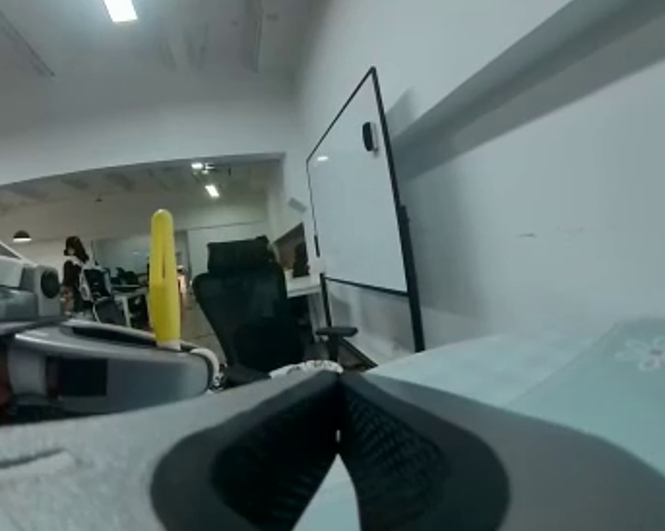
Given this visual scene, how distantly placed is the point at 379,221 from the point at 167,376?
113.0cm

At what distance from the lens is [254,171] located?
15.194ft

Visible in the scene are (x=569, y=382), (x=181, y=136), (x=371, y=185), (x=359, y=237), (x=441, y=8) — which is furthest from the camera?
(x=181, y=136)

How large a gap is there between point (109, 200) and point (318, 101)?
13.257 ft

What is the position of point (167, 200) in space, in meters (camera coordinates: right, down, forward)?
(-2.737, -1.016, 4.396)

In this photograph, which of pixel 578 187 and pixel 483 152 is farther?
pixel 483 152

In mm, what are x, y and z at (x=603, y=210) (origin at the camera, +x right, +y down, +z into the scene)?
(725, -124, 601)

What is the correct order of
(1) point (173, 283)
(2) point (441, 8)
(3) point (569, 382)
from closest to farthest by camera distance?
(1) point (173, 283), (3) point (569, 382), (2) point (441, 8)

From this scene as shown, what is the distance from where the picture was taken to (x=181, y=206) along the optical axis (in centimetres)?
449.6

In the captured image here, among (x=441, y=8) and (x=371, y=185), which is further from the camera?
(x=371, y=185)

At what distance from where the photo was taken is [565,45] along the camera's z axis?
1.772 ft

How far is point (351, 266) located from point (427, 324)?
1.699 feet

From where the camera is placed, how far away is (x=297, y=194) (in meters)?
3.08

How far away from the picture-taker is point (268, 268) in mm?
1640

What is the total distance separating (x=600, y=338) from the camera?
0.54m

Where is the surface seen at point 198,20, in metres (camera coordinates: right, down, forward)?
(-1.305, -2.282, 2.059)

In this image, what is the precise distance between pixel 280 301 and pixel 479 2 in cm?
160.1

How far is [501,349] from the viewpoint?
2.122 ft

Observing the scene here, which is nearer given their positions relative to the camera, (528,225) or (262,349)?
(528,225)

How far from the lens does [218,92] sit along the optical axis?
9.090 feet

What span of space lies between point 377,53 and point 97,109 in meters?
3.06

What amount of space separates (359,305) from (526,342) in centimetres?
189.6

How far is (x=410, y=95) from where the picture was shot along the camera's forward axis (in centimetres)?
106.1
